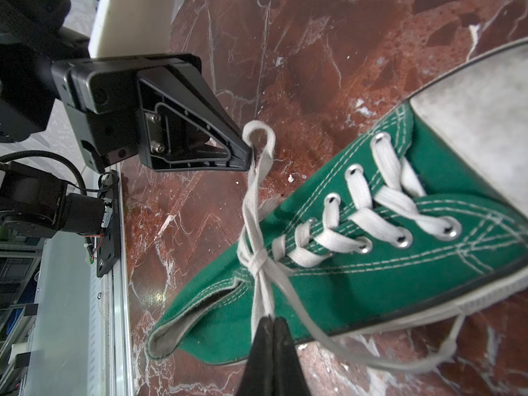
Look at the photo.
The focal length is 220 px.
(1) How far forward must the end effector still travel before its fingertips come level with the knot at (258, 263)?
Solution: Around 2.2 cm forward.
